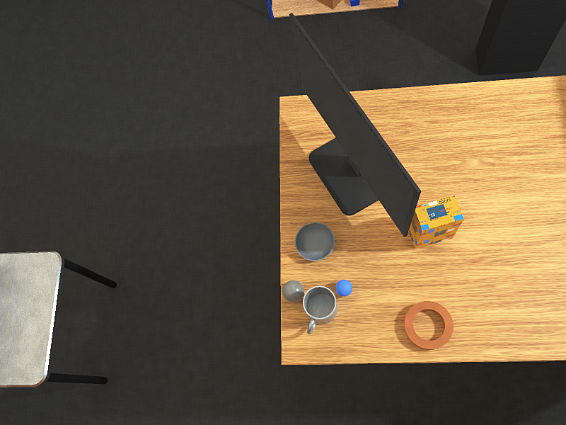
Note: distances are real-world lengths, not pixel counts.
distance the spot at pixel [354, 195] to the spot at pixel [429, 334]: 0.4 m
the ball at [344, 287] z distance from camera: 1.3 m
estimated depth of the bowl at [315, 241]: 1.4 m
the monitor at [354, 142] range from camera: 1.3 m
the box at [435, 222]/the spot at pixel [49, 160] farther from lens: the spot at pixel [49, 160]
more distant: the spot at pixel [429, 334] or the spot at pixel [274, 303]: the spot at pixel [274, 303]
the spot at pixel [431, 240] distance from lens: 1.4 m
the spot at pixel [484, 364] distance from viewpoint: 2.0 m
